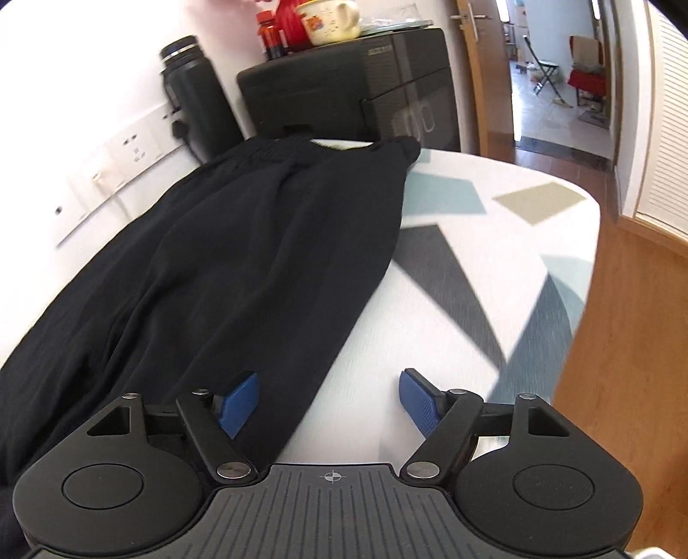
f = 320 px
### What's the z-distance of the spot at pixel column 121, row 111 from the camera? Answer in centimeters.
About 39 cm.

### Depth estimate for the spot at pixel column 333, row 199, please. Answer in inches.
Roughly 9 in.

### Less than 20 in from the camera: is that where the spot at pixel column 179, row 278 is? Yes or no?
yes

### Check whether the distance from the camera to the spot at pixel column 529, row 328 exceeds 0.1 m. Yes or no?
yes

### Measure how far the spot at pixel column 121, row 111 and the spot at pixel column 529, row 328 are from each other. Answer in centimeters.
I get 62 cm.

